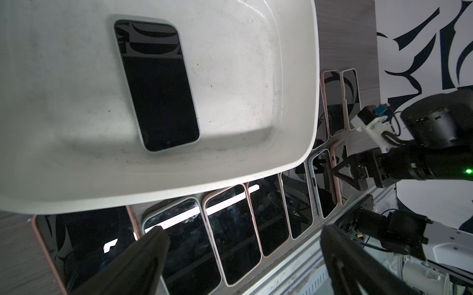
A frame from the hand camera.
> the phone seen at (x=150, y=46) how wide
7.2 cm
